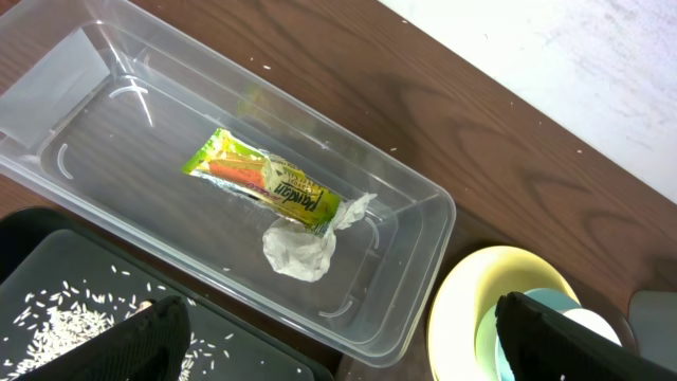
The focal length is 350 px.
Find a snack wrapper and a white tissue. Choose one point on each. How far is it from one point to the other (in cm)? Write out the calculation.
Snack wrapper: pixel (257, 174), depth ≈ 30.0 cm
White tissue: pixel (299, 252), depth ≈ 28.9 cm
Offset in the image plane ≈ 7.7 cm
Depth offset = 30.0 − 28.9 = 1.1 cm
Distance = √(offset in the image plane² + depth offset²) = √(7.7² + 1.1²) = 7.8 cm
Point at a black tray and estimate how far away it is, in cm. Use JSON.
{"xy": [55, 253], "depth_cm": 26.8}
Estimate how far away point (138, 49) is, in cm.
28.0
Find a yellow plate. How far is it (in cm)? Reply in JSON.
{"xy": [499, 270], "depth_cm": 35.5}
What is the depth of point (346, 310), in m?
0.312
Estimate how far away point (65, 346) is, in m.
0.253
